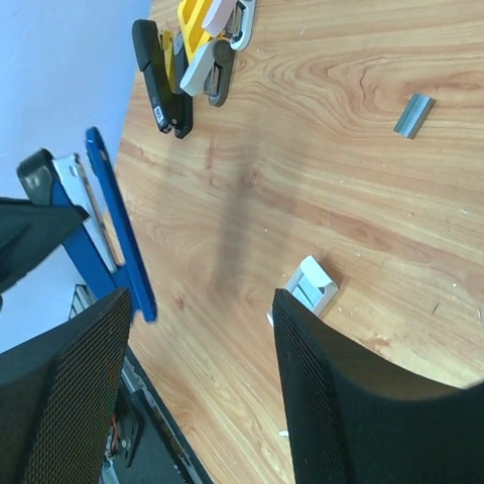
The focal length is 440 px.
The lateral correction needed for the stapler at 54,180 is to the left.
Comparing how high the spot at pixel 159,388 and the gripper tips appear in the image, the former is lower.
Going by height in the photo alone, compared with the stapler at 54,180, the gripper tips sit lower.
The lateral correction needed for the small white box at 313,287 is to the right.
